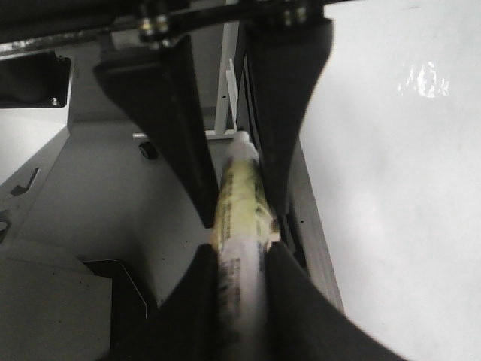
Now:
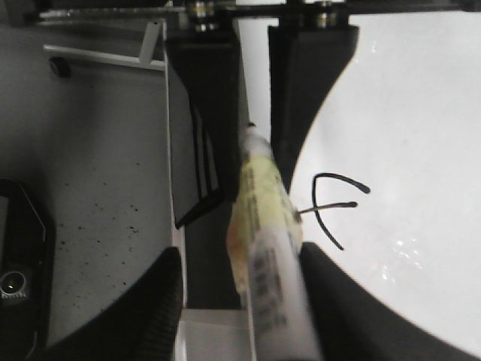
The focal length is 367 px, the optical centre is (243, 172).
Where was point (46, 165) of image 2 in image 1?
[144, 243]
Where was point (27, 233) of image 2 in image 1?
[130, 311]
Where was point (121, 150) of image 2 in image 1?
hidden
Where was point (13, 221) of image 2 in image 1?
[118, 301]
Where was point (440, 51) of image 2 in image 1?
out of view
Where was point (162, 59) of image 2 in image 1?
[235, 126]
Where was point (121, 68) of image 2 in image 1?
hidden
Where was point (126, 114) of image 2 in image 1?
hidden
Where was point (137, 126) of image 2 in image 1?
hidden
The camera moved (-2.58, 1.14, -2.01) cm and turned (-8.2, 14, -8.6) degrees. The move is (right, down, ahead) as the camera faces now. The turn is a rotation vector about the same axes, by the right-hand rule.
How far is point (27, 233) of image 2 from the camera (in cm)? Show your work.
In image 1: (130, 311)
Lens distortion: small
Corrected for the turn = (130, 311) rotated by (8.2, -14, 8.6) degrees = (11, 240)
Parallax in x = 11 - 27 = -16 px
Pixels from centre = 11 - 243 = -232 px
Depth = (focal length × move right - pixels from centre × move ahead) / parallax = (367 × (-2.58) - (-232) × (-2.01)) / (-16) = (-946.86 - 466.32) / (-16) = -1413.18 / (-16) = 88.3 cm
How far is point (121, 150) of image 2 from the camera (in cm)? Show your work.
In image 1: hidden, so can't triangulate
Depth by eye ≈ 115.0 cm
